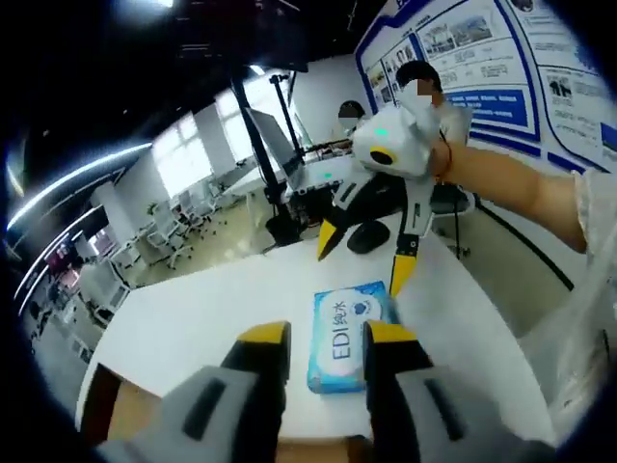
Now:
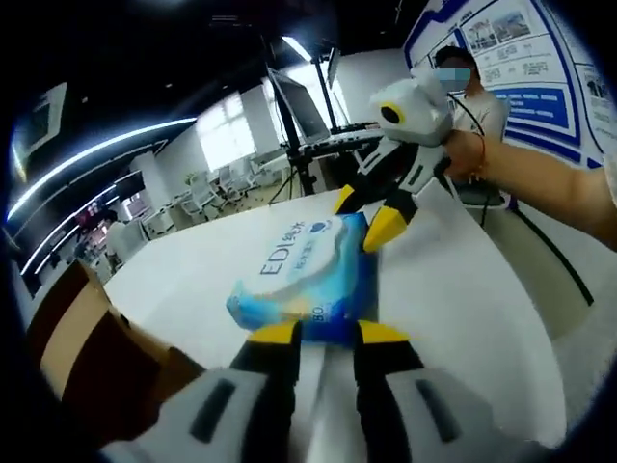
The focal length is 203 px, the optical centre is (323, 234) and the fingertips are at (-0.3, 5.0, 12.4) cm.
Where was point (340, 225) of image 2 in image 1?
[377, 304]
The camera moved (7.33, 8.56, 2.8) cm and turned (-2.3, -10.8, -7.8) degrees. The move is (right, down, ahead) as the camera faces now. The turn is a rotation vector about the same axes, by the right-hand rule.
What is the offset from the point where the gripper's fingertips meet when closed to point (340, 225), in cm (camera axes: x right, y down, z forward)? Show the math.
In image 1: (377, 304)
Lens distortion: small
With the camera's turn undone = (377, 304) rotated by (2.3, 10.8, 7.8) degrees = (409, 309)
Shift in y = 309 - 225 = 84 px
Pixels from centre = 309 - 234 = 75 px
Depth = (focal length * move down - pixels from centre * move ahead) / shift = (203 * 8.56 - 75 * 2.8) / 84 = (1737.68 - 210) / 84 = 1527.68 / 84 = 18.2 cm
Right of the camera = (x - centre x) * depth / focal length = (340 - 323) * 18.2 / 203 = 1.5 cm
Down from the camera = (y - centre y) * depth / focal length = (225 - 234) * 18.2 / 203 = -0.8 cm
Offset = (right, down, depth) - fingertips = (1.5, -0.8, 18.2) - (-0.3, 5.0, 12.4) = (1.8, -5.8, 5.8) cm
Between the fingers? no
